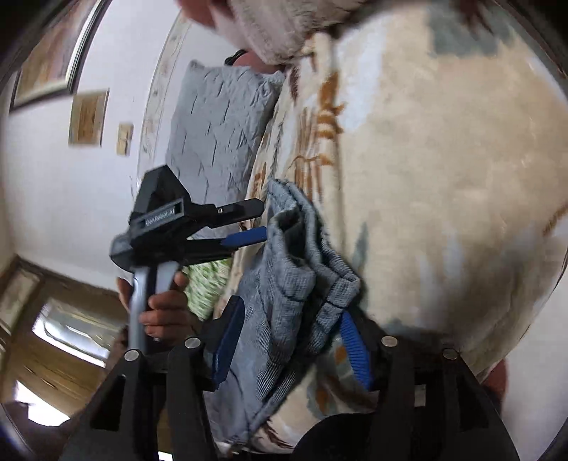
What's the z-distance of the grey cushion at (217, 124) from the camera?
(A) 57 centimeters (B) 31 centimeters (C) 17 centimeters (D) 103 centimeters
A
What's the z-distance of the point at (227, 121) from the camera?
(A) 103 centimeters (B) 190 centimeters (C) 56 centimeters
C
What's the z-distance of the pants at (288, 284) from the camera?
(A) 11 centimeters (B) 5 centimeters (C) 7 centimeters
A
What's the z-distance of the point at (359, 175) from the camera?
(A) 12 centimeters (B) 55 centimeters (C) 26 centimeters
A
What's the z-distance of the point at (467, 232) from the camera?
(A) 6 centimeters (B) 3 centimeters (C) 13 centimeters
A
What's the z-distance of the point at (451, 228) from the camera?
(A) 13 centimeters (B) 3 centimeters (C) 7 centimeters (D) 2 centimeters
C
Can you tell how far the point at (302, 200) is from the camera?
(A) 8 centimeters (B) 12 centimeters (C) 17 centimeters
C
Tell me the distance between the point at (302, 200) and the grey cushion at (217, 124).
(A) 12 centimeters (B) 55 centimeters (C) 26 centimeters
B
